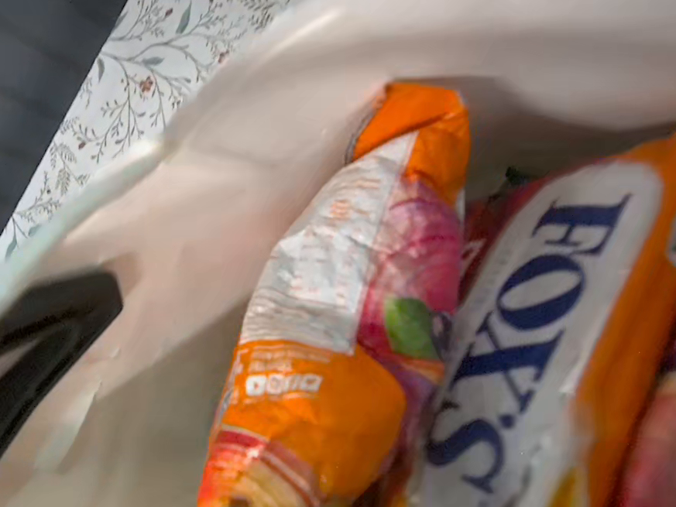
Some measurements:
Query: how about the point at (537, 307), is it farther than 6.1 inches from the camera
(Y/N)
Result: N
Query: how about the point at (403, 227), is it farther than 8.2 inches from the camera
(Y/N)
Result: N
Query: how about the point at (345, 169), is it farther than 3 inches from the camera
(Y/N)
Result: Y
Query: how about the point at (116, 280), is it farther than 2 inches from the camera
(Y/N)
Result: Y
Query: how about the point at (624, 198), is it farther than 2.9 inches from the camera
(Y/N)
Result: Y
